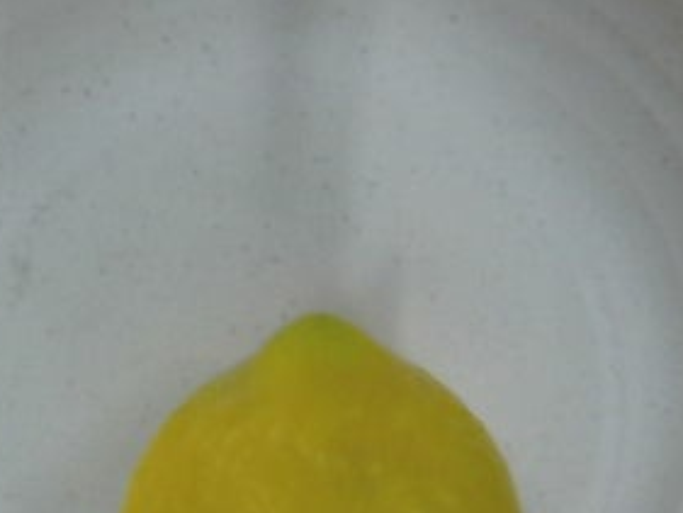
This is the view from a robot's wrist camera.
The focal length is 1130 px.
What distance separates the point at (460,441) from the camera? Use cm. I'd estimate 15.4 cm.
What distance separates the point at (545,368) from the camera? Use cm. I'd estimate 19.4 cm.
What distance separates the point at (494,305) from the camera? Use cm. I'd estimate 19.1 cm.
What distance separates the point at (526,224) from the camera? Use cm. I'd estimate 18.8 cm.
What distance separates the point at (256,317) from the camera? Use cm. I'd estimate 19.0 cm.
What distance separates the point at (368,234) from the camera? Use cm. I'd estimate 18.8 cm.
